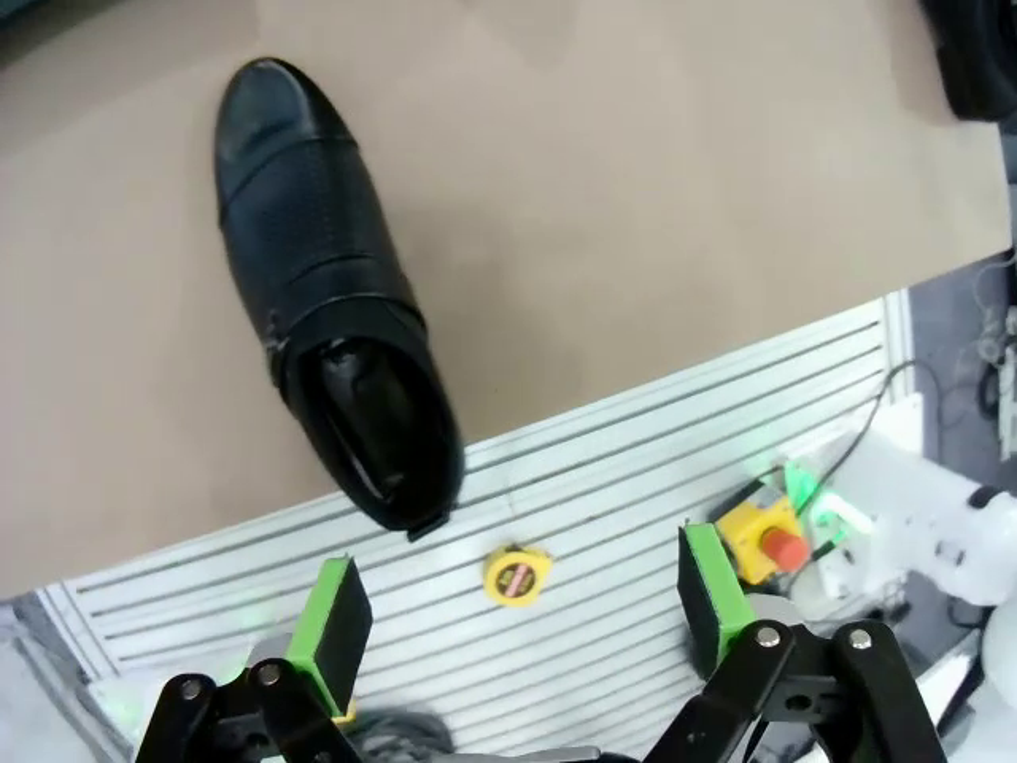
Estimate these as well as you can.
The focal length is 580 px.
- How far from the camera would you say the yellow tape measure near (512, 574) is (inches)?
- The yellow tape measure near (512, 574) sits about 20.9 in away.
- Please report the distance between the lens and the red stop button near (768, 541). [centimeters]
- Somewhere near 52.5 cm.
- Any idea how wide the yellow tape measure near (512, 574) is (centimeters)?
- Approximately 6.1 cm.
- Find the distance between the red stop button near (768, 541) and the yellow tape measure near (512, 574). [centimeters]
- My estimate is 25.7 cm.
